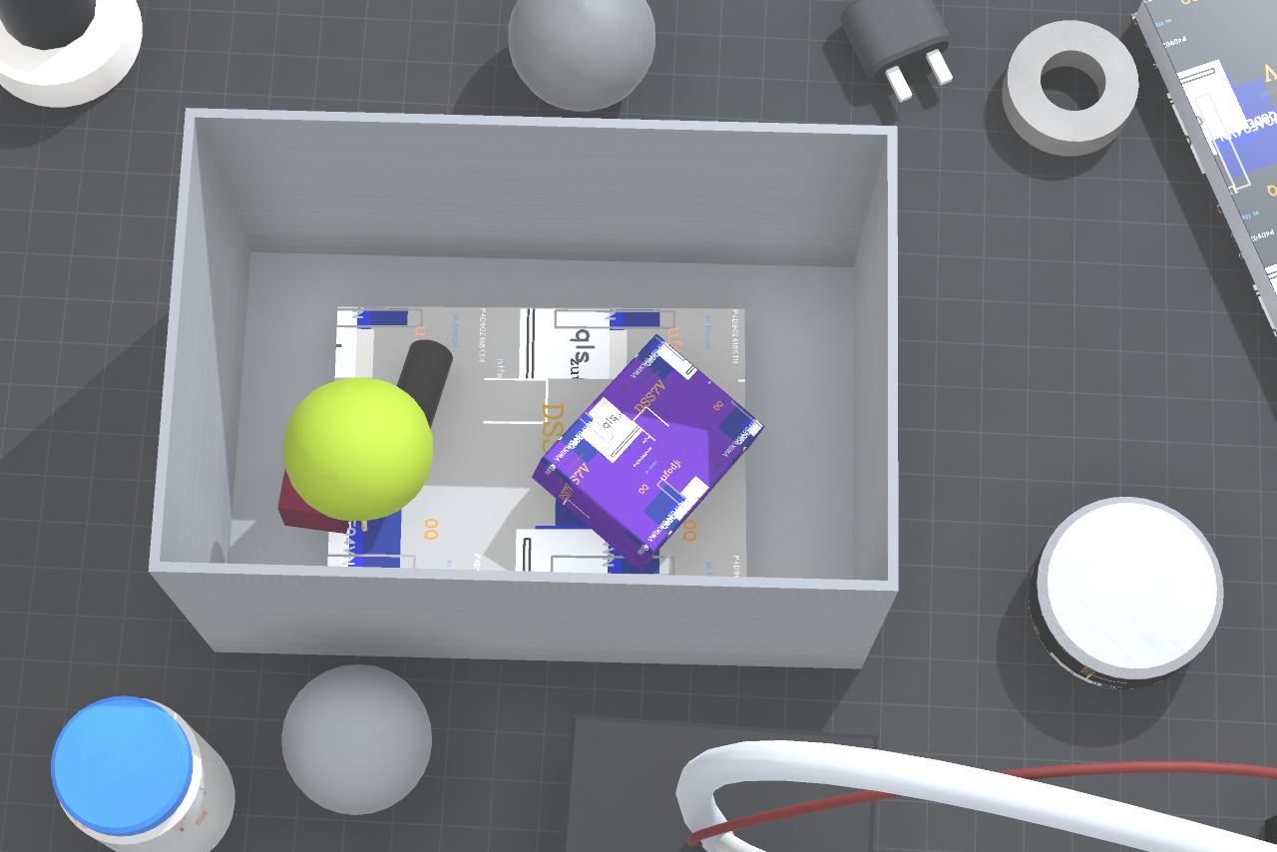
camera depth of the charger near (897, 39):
1.245 m
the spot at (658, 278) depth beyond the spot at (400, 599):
0.173 m
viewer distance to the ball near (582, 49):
1.198 m
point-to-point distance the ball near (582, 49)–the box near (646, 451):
0.195 m
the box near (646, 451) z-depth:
1.155 m
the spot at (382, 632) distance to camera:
1.129 m
